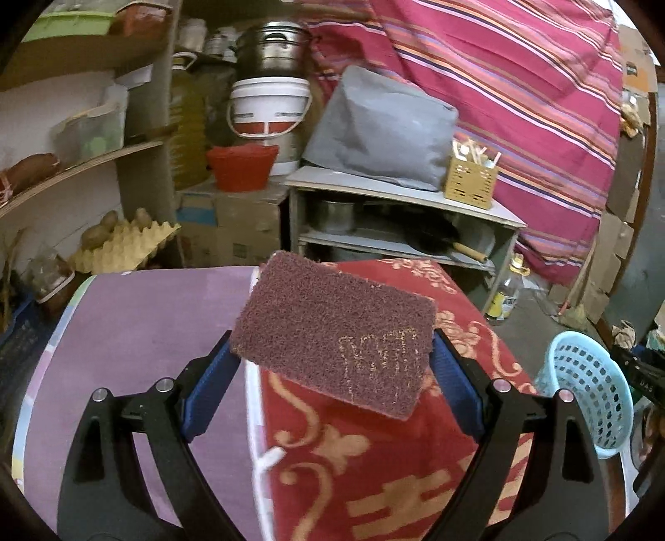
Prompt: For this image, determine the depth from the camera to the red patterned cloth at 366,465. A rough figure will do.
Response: 7 inches

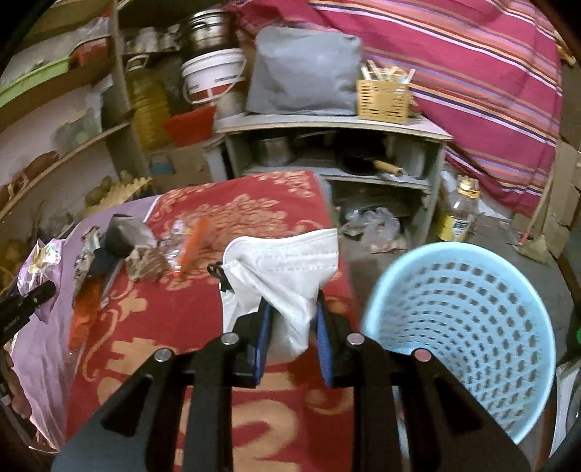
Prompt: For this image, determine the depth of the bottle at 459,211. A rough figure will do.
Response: 30 inches

